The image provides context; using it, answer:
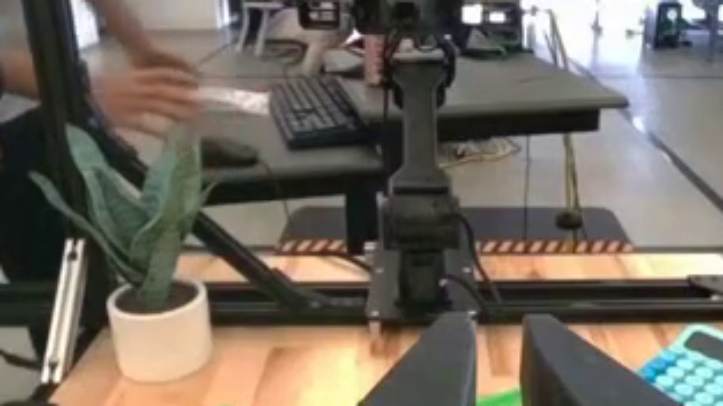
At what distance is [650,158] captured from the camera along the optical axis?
13.018 ft

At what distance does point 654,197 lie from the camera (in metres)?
3.459

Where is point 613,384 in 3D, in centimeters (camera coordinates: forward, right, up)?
(7.9, 2.7, -2.0)

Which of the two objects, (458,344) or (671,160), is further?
(671,160)

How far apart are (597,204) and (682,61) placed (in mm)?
2922

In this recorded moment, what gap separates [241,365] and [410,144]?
0.289m

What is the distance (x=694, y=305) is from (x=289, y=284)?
18.03 inches

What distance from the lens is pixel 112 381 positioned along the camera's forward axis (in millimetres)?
762

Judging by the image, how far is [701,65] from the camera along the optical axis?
561.8 centimetres

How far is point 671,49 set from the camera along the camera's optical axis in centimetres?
574.1

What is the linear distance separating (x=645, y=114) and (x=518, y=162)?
1.408 metres

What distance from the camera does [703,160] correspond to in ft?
12.941

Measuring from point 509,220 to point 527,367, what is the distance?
3.176 meters

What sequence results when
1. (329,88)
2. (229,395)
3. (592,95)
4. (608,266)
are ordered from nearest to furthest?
(229,395), (608,266), (592,95), (329,88)

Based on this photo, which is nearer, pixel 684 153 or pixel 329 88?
pixel 329 88

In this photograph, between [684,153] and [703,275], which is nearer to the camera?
[703,275]

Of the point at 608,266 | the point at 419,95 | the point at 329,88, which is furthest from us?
the point at 329,88

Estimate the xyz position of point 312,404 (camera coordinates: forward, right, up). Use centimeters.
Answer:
(71.1, -4.4, -19.1)

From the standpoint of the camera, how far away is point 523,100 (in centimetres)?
123.1

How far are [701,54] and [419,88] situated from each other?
18.832ft

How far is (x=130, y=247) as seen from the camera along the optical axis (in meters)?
0.719

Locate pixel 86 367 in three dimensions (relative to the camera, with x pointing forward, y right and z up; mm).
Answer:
(787, -277, -168)

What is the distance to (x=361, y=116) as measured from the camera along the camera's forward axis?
1.252 m
